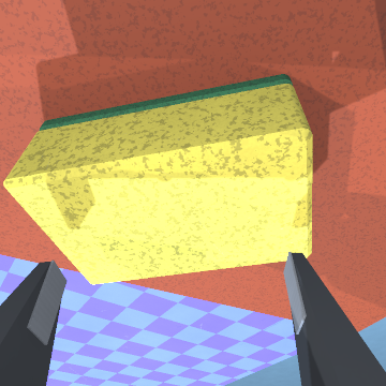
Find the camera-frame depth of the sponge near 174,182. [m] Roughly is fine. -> 0.10 metres
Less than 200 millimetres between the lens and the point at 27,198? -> Yes
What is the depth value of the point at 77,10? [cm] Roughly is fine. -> 10 centimetres
